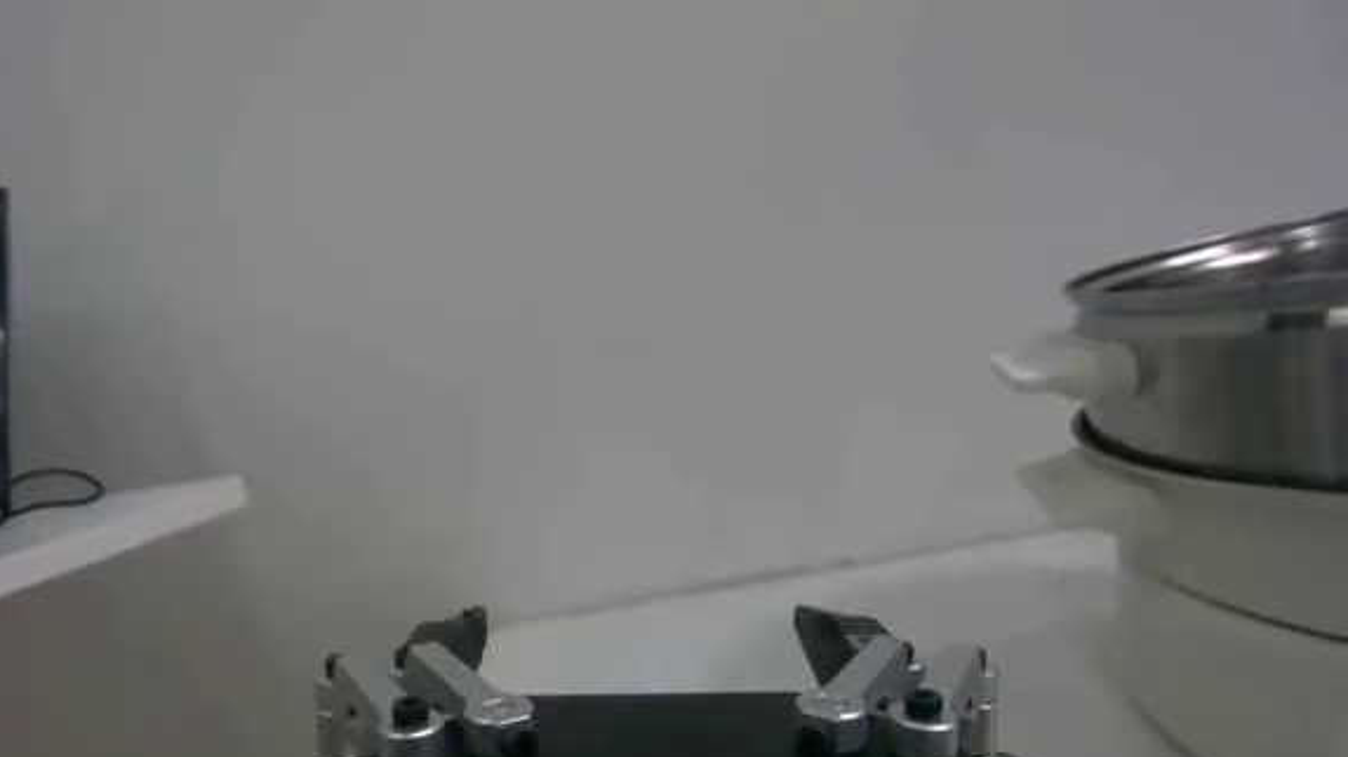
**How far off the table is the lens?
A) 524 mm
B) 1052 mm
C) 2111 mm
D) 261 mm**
D

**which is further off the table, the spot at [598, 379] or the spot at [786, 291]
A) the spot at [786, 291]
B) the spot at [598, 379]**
A

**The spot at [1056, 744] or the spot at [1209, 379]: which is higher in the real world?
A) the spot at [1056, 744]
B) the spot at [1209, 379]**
B

